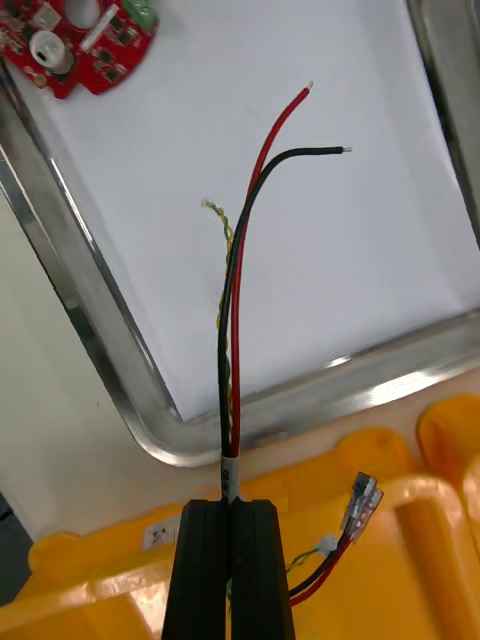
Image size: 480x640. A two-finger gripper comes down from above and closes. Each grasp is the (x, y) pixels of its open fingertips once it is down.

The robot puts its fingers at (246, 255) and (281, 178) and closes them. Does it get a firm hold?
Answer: No

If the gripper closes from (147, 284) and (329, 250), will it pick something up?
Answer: No

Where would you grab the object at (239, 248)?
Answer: [[239, 204], [241, 356]]

